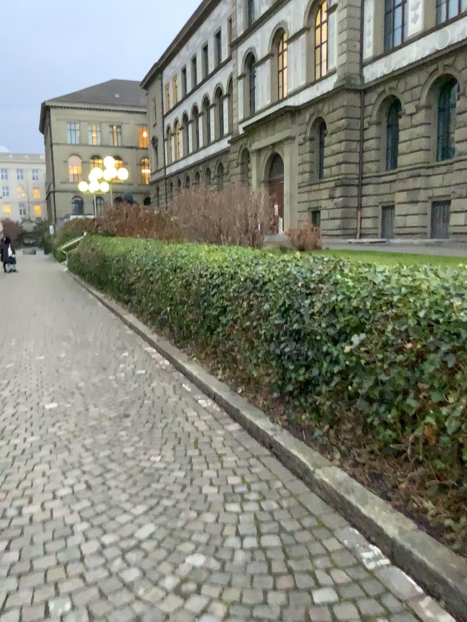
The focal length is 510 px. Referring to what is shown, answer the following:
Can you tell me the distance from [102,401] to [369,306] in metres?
2.54

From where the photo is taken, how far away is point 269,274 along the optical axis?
461cm

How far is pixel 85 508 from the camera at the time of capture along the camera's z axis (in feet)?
9.00

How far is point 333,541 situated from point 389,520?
292 mm

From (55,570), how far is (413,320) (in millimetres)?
2141

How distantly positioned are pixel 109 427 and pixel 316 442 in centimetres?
157

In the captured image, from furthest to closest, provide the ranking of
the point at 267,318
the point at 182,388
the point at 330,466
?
the point at 182,388
the point at 267,318
the point at 330,466

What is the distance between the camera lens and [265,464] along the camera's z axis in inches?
127

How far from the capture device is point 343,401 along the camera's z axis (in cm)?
331

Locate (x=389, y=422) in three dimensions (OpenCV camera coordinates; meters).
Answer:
(0.86, 0.65, 2.81)

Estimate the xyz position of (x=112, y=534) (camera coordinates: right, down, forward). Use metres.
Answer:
(-0.58, 1.12, 2.49)

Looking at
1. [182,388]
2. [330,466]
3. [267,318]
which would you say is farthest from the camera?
[182,388]

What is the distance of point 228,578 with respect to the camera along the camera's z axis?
85.5 inches

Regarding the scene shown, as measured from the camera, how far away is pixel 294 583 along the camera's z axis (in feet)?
7.00

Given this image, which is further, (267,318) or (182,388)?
(182,388)

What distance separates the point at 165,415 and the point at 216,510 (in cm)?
152

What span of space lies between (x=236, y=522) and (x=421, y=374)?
1.21m

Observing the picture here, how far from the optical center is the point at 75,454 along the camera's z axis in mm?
3430

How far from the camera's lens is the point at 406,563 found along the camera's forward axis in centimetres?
217

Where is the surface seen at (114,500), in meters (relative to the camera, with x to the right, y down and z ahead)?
(-0.64, 1.07, 2.81)

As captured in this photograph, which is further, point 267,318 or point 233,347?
point 233,347

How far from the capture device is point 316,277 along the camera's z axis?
4016mm
